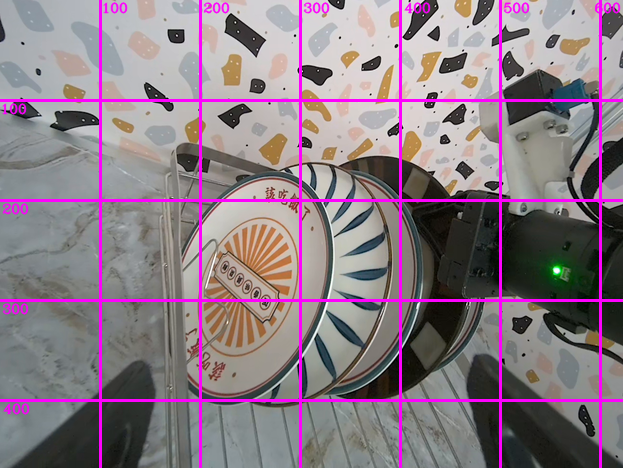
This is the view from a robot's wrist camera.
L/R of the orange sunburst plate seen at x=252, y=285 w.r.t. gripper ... Left.
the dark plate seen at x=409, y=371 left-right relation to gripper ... Right.
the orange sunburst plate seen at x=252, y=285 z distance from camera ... 285 mm.
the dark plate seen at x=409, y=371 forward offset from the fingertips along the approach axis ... 116 mm.
